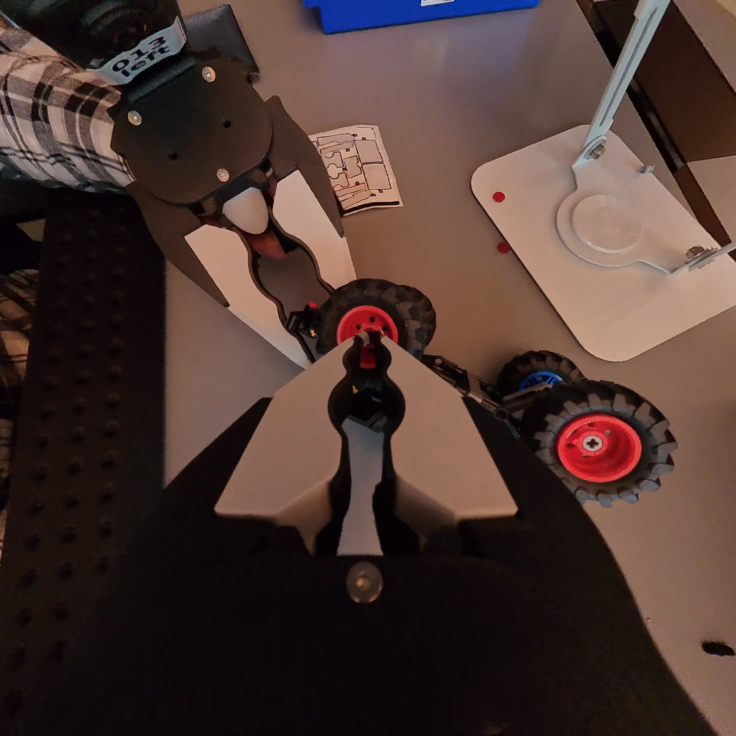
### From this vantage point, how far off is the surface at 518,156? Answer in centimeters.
31.2 centimeters

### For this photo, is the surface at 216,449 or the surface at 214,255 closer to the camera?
the surface at 216,449

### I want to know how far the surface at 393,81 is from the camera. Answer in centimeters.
34.6 centimeters

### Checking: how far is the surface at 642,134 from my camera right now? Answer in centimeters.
32.2 centimeters

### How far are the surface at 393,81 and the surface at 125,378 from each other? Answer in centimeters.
40.7 centimeters

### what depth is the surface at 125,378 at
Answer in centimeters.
23.5 centimeters

